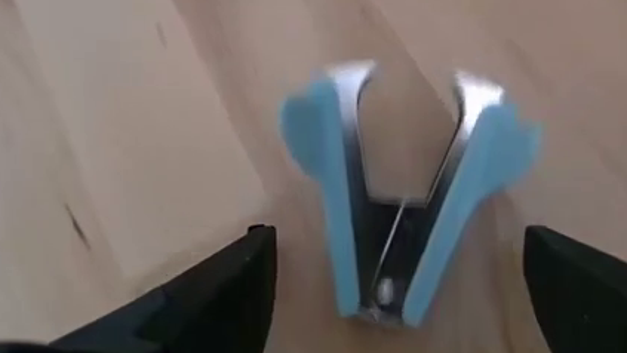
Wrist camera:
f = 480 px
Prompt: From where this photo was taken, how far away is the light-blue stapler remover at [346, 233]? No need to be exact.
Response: I'd estimate 11 cm.

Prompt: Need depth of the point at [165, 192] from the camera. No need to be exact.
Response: It's 13 cm away.

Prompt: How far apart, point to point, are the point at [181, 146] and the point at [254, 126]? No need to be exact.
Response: approx 2 cm

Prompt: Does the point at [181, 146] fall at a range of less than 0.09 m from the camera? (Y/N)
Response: N

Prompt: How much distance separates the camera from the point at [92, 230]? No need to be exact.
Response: 13 cm or so.

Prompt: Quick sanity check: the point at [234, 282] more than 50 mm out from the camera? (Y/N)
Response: Y

